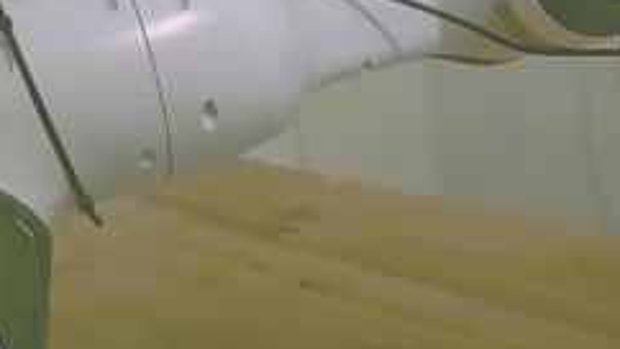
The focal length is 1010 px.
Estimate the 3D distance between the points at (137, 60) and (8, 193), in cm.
7.9
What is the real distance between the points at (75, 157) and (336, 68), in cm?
20.2
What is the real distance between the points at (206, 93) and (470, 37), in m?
0.227
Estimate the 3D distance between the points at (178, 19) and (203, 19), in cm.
1.2
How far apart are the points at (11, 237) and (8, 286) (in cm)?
2.3
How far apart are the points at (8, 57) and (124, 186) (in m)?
0.084
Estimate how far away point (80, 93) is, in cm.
43.8
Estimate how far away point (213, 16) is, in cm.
46.1
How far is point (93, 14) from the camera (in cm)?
45.0
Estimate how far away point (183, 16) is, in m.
0.455
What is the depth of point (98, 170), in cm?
45.4
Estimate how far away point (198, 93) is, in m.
0.454
